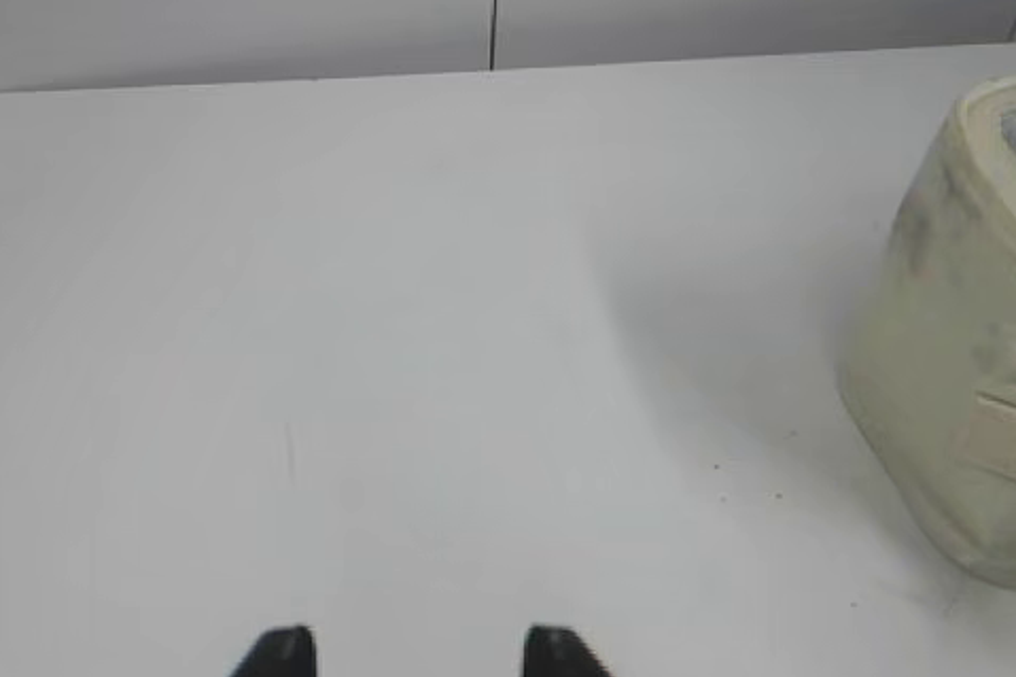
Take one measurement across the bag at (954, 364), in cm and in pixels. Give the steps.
Actual size ~ 17.4 cm
Endpoints: (954, 105), (954, 561)
Apparent size = 561 - 105 = 456 px
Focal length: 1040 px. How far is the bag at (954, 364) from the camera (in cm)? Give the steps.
Depth = focal length * actual size / apparent size = 1040 * 17.4 / 456 = 39.7 cm
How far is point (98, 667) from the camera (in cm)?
39.2
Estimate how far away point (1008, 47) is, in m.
0.689
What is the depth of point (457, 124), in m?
0.643
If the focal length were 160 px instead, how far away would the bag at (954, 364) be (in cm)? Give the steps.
Depth = focal length * actual size / apparent size = 160 * 17.4 / 456 = 6.1 cm
